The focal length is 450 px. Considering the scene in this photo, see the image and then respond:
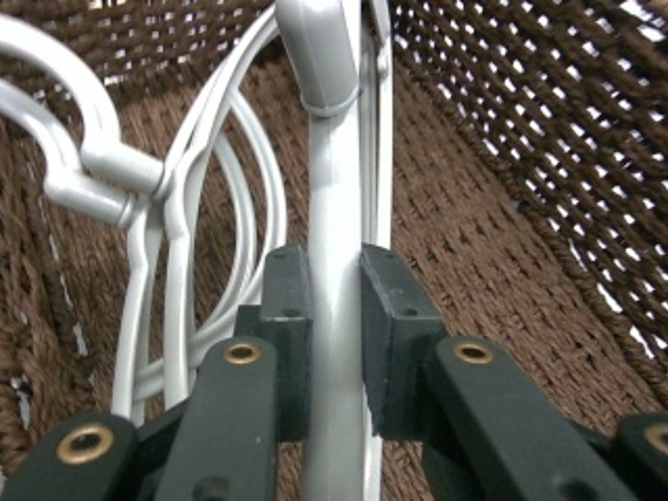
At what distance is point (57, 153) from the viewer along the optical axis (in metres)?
0.142

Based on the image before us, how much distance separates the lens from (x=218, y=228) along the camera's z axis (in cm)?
23.2

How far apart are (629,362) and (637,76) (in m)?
0.126

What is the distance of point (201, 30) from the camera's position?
0.872 ft

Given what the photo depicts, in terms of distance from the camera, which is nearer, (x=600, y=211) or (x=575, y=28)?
(x=575, y=28)

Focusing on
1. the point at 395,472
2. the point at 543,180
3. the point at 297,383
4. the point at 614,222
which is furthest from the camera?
the point at 543,180

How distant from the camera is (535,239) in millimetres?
247

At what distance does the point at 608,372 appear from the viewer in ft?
0.715

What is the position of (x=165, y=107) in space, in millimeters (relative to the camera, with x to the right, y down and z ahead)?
(-100, -85, 260)

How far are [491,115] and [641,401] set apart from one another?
159 millimetres

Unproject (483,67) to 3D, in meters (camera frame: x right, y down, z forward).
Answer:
(0.081, -0.100, 0.255)

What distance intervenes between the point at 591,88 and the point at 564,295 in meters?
0.096

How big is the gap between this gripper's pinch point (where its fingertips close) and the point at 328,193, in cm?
2.2

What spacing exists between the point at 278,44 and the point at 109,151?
0.189 m

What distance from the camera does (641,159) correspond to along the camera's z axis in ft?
0.654

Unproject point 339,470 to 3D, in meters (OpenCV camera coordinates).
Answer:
(0.001, 0.042, 0.087)

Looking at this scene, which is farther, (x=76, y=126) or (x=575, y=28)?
(x=76, y=126)

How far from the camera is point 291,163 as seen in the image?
255 mm

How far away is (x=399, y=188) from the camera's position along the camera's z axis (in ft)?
0.827

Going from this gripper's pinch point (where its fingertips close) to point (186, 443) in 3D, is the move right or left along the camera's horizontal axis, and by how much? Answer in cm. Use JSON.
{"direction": "left", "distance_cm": 1.6}

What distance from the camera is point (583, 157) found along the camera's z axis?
222mm

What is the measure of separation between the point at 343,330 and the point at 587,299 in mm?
183

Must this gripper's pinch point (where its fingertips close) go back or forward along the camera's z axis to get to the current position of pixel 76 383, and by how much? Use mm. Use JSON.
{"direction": "forward", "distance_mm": 71}

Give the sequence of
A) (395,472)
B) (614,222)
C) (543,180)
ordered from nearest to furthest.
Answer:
(395,472), (614,222), (543,180)

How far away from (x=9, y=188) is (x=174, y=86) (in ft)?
0.383

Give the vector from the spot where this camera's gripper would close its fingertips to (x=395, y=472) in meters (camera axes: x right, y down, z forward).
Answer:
(0.026, 0.084, 0.076)

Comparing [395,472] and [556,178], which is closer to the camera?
[395,472]
